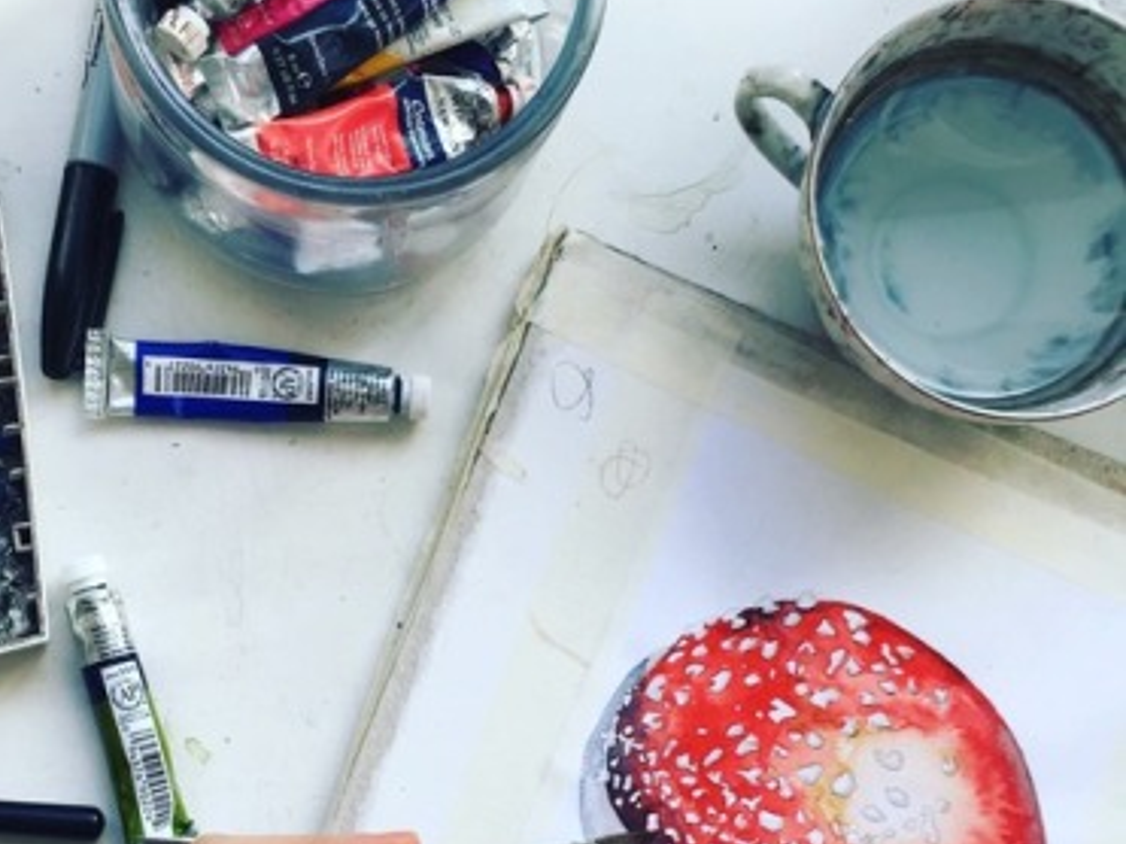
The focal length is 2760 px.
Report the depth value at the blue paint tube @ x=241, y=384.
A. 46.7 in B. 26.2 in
B.
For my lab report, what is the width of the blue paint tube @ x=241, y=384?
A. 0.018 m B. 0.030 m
A.
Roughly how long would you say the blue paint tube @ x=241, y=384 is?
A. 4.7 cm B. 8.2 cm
B.
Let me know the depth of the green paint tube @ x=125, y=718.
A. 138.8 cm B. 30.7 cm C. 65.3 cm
C.
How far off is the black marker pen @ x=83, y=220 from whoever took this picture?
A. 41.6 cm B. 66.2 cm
B.
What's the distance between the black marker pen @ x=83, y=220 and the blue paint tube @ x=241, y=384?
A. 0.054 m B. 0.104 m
A.
